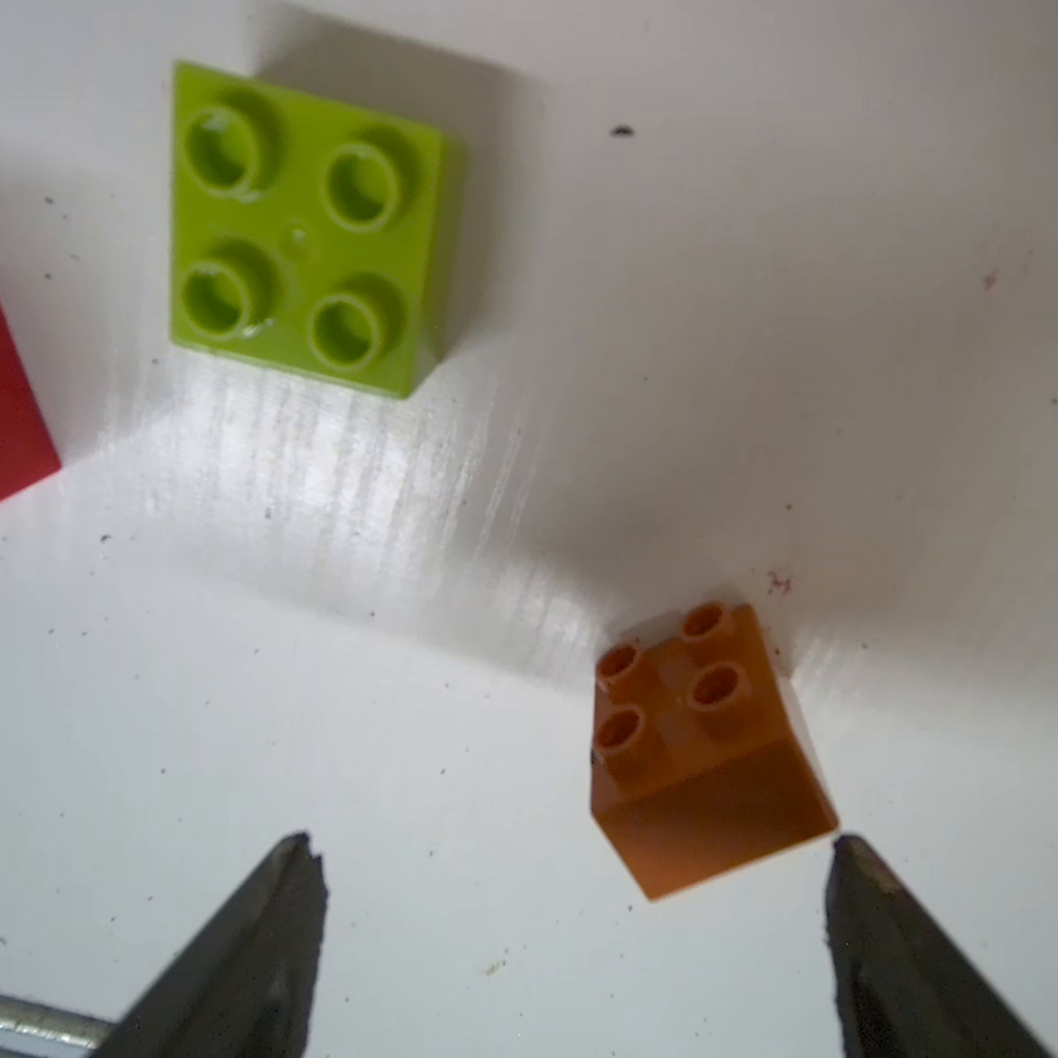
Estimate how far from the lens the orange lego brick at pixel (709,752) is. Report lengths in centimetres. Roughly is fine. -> About 10cm.
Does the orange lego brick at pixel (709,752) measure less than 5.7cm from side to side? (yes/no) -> Yes.
